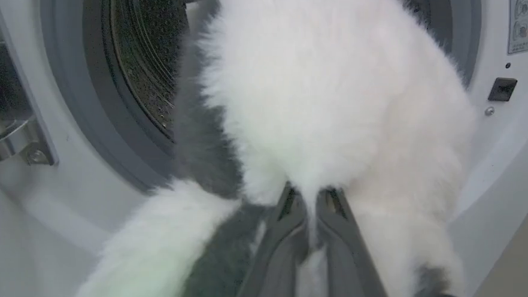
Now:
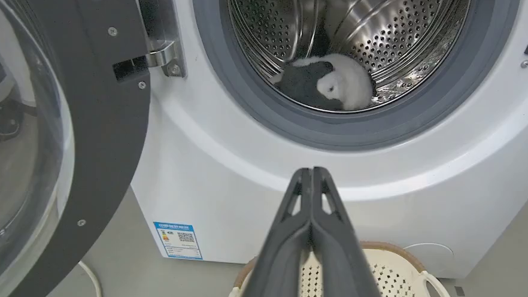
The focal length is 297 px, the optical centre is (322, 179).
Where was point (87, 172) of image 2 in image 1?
out of view
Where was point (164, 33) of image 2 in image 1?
[11, 109]
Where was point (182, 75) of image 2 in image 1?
[50, 160]
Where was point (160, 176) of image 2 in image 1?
[45, 289]
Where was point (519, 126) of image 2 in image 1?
[490, 179]
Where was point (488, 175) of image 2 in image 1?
[461, 233]
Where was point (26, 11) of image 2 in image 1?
out of view
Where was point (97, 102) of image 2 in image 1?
out of view
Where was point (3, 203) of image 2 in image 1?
out of view
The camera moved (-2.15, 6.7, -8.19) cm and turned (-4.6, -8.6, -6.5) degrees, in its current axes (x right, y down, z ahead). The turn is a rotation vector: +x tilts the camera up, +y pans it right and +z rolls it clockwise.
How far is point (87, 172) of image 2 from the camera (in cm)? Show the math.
In image 1: out of view, so can't triangulate
Depth ≈ 28.7 cm
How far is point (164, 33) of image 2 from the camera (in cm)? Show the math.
In image 1: (11, 109)
Lens distortion: too large to triangulate
Depth ≈ 32.8 cm
